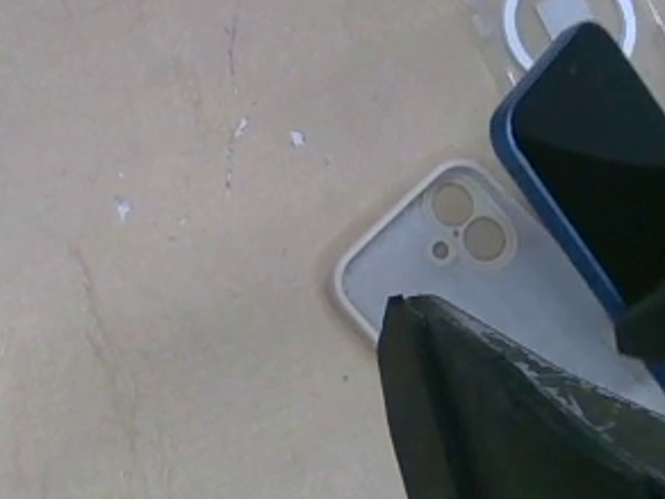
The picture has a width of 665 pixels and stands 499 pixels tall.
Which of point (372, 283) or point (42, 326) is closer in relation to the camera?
point (42, 326)

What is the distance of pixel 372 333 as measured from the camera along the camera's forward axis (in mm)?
364

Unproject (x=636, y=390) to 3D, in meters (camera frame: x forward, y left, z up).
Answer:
(0.398, -0.111, -0.051)

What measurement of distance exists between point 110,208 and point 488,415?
0.258m

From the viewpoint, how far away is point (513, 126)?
0.294 meters

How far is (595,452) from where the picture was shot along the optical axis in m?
0.093

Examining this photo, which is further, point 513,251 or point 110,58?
point 513,251

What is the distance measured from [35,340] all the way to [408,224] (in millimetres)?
145

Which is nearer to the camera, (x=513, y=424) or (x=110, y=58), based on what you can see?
(x=513, y=424)

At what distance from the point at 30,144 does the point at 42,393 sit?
0.089 metres

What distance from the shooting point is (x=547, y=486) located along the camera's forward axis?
0.326ft

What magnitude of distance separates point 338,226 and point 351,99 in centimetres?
4.9

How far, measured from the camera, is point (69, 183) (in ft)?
1.140

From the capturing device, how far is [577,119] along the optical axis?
1.020ft

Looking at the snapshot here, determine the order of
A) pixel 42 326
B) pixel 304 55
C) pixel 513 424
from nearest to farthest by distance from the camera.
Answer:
pixel 513 424 < pixel 42 326 < pixel 304 55

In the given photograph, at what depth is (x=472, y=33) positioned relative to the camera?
0.392 m

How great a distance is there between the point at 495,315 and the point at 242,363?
0.319 feet

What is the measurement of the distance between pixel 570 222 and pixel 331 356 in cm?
10.9

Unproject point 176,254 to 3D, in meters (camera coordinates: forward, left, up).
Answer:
(0.356, 0.058, -0.002)

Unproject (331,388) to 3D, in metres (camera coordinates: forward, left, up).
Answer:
(0.368, 0.002, -0.050)

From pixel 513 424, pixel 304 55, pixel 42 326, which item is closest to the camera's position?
pixel 513 424

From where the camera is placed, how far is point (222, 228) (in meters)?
0.361

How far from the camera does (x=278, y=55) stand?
372mm
